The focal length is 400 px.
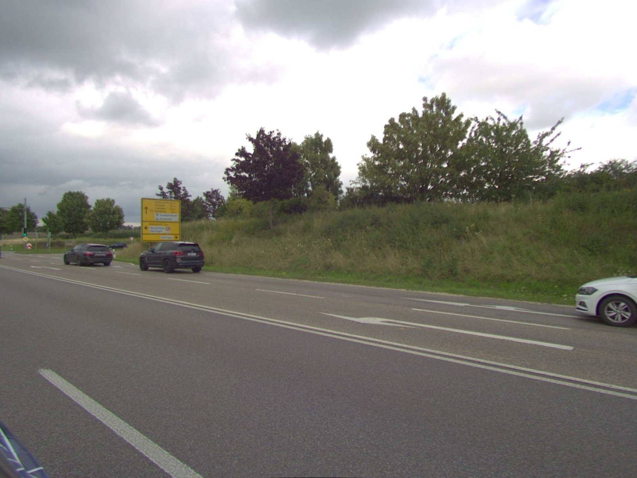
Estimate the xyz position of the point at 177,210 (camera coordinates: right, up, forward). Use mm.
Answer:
(-13703, 2670, 38491)

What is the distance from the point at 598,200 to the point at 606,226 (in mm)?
1924

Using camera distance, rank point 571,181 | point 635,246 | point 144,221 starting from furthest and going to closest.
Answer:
point 144,221 > point 571,181 > point 635,246

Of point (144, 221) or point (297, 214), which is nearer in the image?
point (297, 214)

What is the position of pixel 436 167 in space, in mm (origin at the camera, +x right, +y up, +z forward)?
(9137, 5394, 30713)

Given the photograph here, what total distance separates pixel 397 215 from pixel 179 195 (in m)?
32.0

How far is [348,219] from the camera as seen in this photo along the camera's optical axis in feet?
82.8

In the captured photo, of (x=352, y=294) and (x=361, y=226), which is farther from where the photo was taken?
(x=361, y=226)

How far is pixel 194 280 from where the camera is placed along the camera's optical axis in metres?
17.7

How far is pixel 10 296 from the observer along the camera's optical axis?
1117 centimetres

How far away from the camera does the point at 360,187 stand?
31447 millimetres

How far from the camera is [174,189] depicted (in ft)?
154

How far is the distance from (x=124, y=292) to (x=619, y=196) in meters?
19.5

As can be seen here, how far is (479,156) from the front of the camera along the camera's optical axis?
79.3 ft

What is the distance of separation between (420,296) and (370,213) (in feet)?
43.1

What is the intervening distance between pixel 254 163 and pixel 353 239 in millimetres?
10856

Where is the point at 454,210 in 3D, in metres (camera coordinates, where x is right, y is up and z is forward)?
(7.46, 1.55, 21.89)

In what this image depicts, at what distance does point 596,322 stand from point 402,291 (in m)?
6.34

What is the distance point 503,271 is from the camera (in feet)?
50.7

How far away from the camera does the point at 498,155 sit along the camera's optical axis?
24391 millimetres

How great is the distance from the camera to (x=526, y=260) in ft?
50.9

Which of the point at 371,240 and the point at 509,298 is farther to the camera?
the point at 371,240

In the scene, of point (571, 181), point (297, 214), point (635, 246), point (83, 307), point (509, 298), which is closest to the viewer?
point (83, 307)
